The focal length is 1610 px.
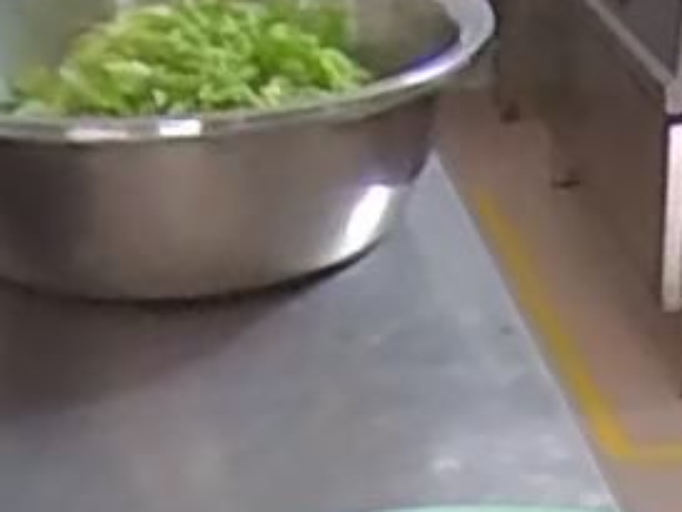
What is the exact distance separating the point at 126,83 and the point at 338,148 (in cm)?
19.9

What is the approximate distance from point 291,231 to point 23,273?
213 mm

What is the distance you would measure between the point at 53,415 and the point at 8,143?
19.9cm

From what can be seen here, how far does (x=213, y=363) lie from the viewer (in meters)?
1.20

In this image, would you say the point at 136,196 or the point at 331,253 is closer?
the point at 136,196

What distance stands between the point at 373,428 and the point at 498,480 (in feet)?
0.37

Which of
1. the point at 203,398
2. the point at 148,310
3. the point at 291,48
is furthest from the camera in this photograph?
the point at 291,48

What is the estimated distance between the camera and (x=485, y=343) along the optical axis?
1243mm

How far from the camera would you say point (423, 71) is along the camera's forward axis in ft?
4.16

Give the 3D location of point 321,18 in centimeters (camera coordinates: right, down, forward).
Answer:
(-2.0, -22.9, 156.3)

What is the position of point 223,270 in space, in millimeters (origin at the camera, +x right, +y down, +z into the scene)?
(-93, 12, 1276)

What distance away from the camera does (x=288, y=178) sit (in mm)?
1210

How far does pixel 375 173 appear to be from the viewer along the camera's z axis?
53.00 inches

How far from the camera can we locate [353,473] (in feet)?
3.68

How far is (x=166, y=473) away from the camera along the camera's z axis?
3.590ft

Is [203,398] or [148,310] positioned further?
[148,310]

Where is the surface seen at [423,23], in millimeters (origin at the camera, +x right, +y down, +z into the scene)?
(87, -245, 1716)

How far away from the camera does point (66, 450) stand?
1.10m

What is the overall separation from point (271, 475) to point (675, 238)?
1.70 metres

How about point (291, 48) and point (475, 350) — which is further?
point (291, 48)

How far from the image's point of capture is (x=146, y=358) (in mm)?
1231

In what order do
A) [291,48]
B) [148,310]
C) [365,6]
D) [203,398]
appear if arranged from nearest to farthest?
1. [203,398]
2. [148,310]
3. [291,48]
4. [365,6]

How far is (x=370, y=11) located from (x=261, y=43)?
0.858 feet
